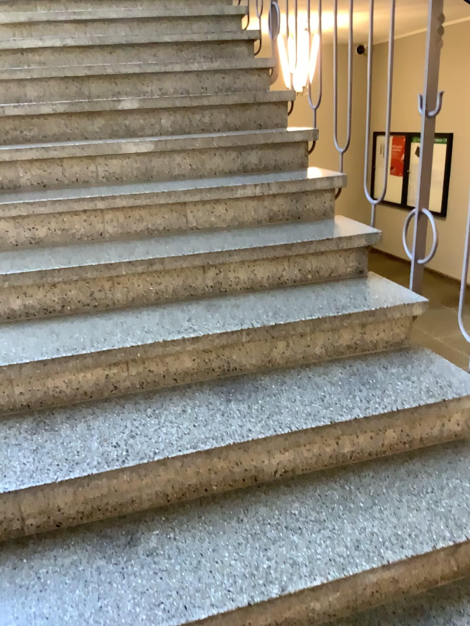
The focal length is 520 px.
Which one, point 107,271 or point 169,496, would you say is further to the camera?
point 107,271

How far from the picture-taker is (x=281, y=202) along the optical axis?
2.05m

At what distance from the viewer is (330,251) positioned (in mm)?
1842

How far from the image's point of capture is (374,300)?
5.49 ft

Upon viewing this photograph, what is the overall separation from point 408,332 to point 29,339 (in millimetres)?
1177

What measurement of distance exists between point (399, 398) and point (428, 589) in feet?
1.50

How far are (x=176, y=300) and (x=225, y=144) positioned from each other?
2.78 ft

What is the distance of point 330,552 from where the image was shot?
115 cm

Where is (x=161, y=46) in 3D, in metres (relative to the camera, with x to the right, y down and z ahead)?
(-0.37, -1.33, 2.68)

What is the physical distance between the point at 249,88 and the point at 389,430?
1.77 meters

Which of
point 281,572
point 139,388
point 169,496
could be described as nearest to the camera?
point 281,572

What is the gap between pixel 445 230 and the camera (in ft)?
5.47

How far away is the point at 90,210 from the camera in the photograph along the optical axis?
190cm

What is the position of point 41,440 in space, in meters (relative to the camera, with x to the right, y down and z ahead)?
(-0.48, 0.34, 1.32)

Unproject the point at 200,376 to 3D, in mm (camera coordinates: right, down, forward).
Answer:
(-99, 210, 1563)

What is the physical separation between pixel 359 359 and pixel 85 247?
3.37ft

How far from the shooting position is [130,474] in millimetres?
1248

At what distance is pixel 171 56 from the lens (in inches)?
104

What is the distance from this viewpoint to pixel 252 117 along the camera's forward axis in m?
2.47

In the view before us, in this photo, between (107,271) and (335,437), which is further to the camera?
(107,271)

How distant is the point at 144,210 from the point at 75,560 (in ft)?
3.95

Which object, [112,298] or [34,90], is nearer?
[112,298]

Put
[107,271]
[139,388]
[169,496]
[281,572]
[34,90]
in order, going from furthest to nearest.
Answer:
1. [34,90]
2. [107,271]
3. [139,388]
4. [169,496]
5. [281,572]
